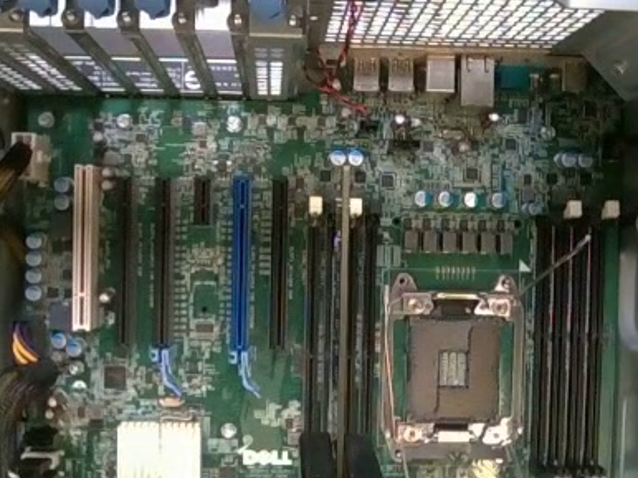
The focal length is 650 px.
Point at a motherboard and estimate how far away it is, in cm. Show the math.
Pixel: (384, 263)
Opposite edges: (25, 311), (615, 293)
Size in pixels = √((615 - 25)² + (311 - 293)²) = 590 px
True size ≈ 32.0 cm
Depth = focal length × true size / size in pixels = 650 × 32.0 / 590 = 35.3 cm
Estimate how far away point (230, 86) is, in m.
0.320
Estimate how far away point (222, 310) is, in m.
0.351
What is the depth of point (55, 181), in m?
0.340
